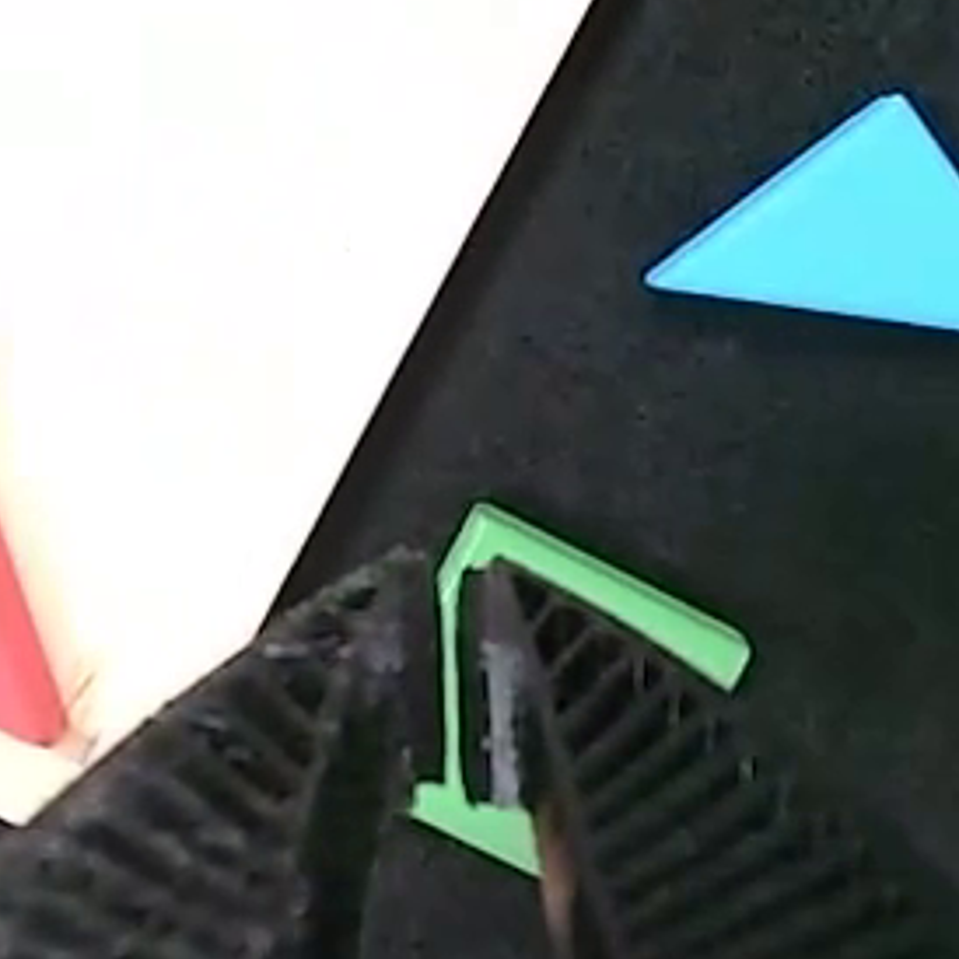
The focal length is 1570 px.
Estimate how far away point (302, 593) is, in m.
0.182
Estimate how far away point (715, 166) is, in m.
0.178
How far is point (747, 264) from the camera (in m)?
0.171
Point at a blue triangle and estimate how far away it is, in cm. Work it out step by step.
Pixel: (866, 229)
Edge pixels: (855, 317), (886, 95)
Apparent span = √((886 − 855)² + (317 − 95)²) = 224 px
Real span ≈ 2.4 cm
Depth = focal length × real span / apparent span = 1570 × 2.4 / 224 = 16.8 cm
